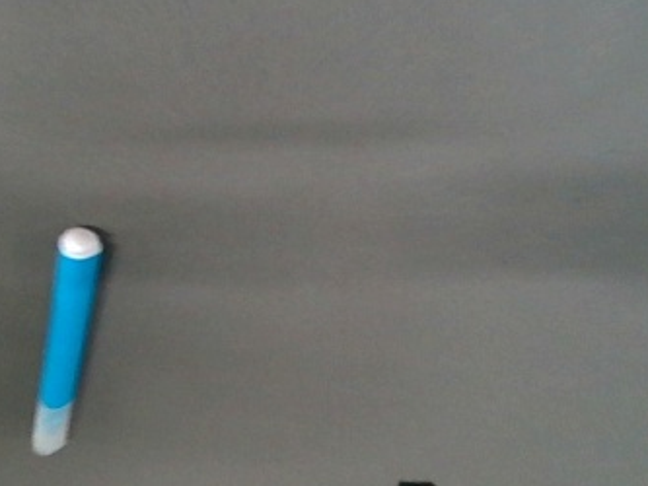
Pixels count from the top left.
Of point (222, 395) and point (203, 88), the shallower in depth is point (203, 88).
The camera depth at the blue marker @ (67, 339) is 0.30 metres.
By my estimate, point (394, 20) is 0.23 metres from the camera.
Point (333, 121) has a depth from the camera of 0.25 metres.
The z-distance from the camera to point (236, 175) is 0.26 metres.
The depth of point (337, 76) is 0.24 metres.
